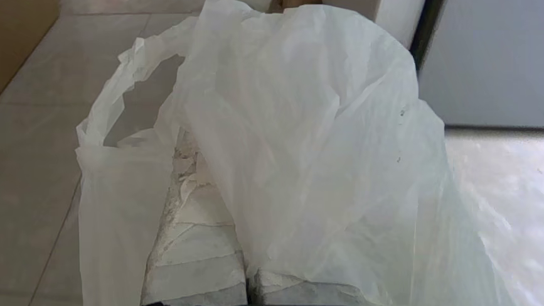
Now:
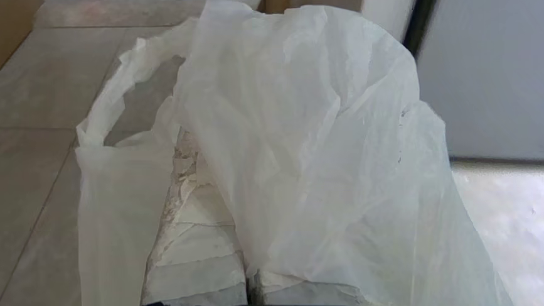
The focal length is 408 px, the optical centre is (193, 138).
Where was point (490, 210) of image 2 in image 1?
[501, 171]
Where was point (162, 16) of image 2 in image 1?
[182, 4]
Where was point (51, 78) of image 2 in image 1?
[81, 60]
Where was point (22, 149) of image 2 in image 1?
[59, 123]
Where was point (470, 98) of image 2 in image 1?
[481, 67]
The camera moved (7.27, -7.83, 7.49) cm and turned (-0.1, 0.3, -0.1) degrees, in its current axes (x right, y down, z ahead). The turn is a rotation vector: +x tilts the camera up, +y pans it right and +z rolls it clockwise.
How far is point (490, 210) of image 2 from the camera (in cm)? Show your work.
In image 1: (501, 171)
Lens distortion: small
Corrected for the turn = (501, 171) rotated by (0.1, -0.3, 0.1) degrees = (498, 171)
Shift in y = 171 - 210 = -39 px
Pixels from centre = 171 - 138 = 33 px
Depth = (focal length * move down - pixels from centre * move ahead) / shift = (408 * (-7.83) - 33 * 7.49) / (-39) = (-3194.64 - 247.17) / (-39) = -3441.81 / (-39) = 88.3 cm
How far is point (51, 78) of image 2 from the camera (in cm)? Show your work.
In image 1: (81, 60)
Lens distortion: small
Corrected for the turn = (81, 60) rotated by (0.1, -0.3, 0.1) degrees = (79, 59)
Shift in x = 79 - 51 = 28 px
Pixels from centre = 79 - 193 = -114 px
Depth = (focal length * move right - pixels from centre * move ahead) / shift = (408 * 7.27 - (-114) * 7.49) / 28 = (2966.16 - (-853.86)) / 28 = 3820.02 / 28 = 136.4 cm
